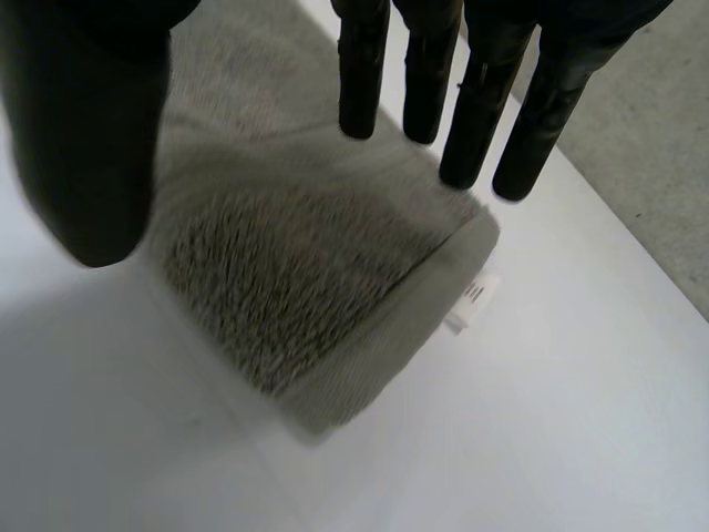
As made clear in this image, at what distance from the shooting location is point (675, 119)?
1.545 feet

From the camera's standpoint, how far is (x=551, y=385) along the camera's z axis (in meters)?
0.302

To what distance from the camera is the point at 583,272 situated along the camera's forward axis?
0.394 meters

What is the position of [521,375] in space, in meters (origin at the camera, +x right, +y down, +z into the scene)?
(0.114, 0.075, 0.290)

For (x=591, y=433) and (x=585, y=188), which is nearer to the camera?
(x=591, y=433)

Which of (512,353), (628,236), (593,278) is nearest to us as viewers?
(512,353)

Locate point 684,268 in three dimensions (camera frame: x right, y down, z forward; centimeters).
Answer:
(39.3, 0.8, 50.9)

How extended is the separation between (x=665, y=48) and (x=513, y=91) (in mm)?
158

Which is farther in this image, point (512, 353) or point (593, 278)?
point (593, 278)

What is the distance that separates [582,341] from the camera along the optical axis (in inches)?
13.47

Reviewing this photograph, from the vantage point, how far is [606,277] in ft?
1.366

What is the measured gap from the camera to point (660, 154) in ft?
1.601

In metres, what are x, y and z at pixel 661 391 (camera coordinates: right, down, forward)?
(0.267, 0.111, 0.371)

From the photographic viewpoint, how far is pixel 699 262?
0.497 metres

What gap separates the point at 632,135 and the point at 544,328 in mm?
317

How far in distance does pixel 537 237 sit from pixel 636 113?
0.244 m

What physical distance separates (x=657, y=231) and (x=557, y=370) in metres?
0.317

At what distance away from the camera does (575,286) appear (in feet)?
1.229

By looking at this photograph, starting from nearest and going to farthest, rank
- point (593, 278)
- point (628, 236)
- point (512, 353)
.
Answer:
point (512, 353)
point (593, 278)
point (628, 236)

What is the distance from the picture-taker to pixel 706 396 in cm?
40.8

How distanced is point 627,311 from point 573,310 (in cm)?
9.3

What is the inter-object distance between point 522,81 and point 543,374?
0.397 meters
